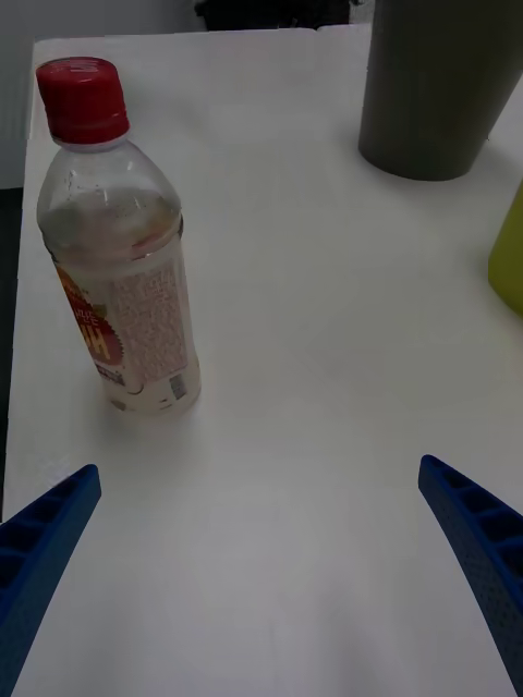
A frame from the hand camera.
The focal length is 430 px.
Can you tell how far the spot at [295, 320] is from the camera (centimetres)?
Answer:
36.6cm
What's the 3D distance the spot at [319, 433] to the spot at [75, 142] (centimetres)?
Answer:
22.2cm
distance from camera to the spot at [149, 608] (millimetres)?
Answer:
223mm
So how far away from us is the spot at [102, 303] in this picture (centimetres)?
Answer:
20.8cm
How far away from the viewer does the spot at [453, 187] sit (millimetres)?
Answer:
530mm
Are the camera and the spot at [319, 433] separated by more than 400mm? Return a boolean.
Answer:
false
